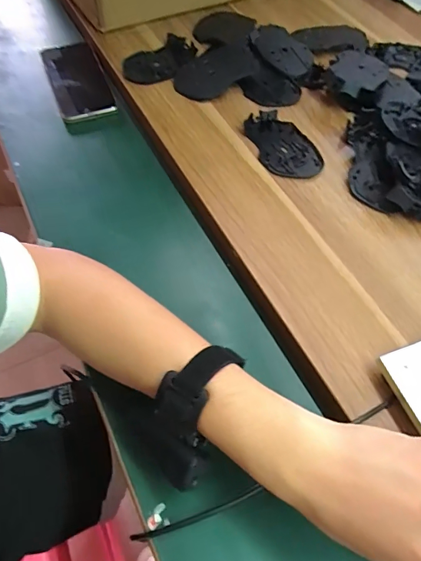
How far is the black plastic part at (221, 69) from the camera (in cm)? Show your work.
Endpoints: (181, 94), (249, 49)
True size ≈ 11.5 cm
Size in the image = √((249 - 181)² + (94 - 49)²) = 82 px
Focal length ≈ 410 px
Distance = focal length × true size / size in the image = 410 × 11.5 / 82 = 57.5 cm
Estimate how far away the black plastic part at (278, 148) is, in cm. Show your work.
Endpoints: (250, 114), (313, 177)
True size ≈ 11.1 cm
Size in the image = √((313 - 250)² + (177 - 114)²) = 89 px
Distance = focal length × true size / size in the image = 410 × 11.1 / 89 = 51.1 cm
